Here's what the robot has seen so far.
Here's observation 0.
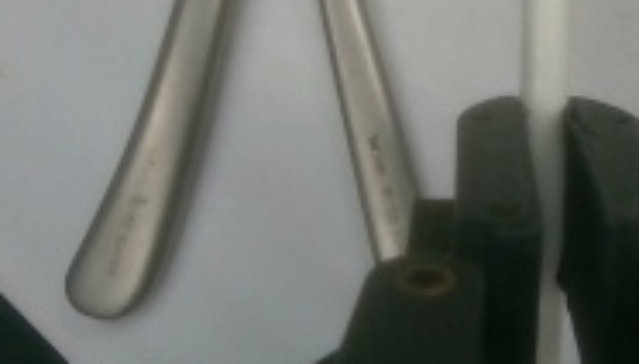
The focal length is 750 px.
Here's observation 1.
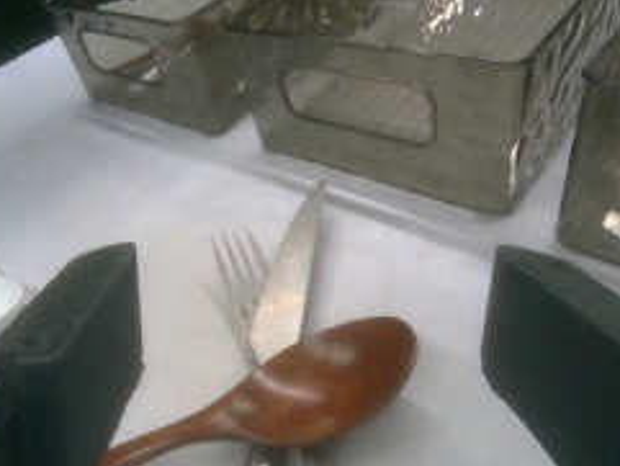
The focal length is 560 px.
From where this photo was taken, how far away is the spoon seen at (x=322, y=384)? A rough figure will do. 18cm
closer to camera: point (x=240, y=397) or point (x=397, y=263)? point (x=240, y=397)
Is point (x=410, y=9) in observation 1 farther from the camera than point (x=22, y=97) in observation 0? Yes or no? yes
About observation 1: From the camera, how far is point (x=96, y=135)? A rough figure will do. 38cm
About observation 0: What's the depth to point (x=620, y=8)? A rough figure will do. 15cm
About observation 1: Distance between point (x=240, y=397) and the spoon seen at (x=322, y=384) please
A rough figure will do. 3cm
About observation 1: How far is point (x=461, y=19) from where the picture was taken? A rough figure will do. 41cm
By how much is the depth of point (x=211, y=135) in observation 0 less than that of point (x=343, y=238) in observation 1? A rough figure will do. 10cm
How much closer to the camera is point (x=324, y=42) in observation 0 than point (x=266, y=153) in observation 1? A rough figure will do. 17cm
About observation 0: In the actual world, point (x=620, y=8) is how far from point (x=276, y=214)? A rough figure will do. 9cm
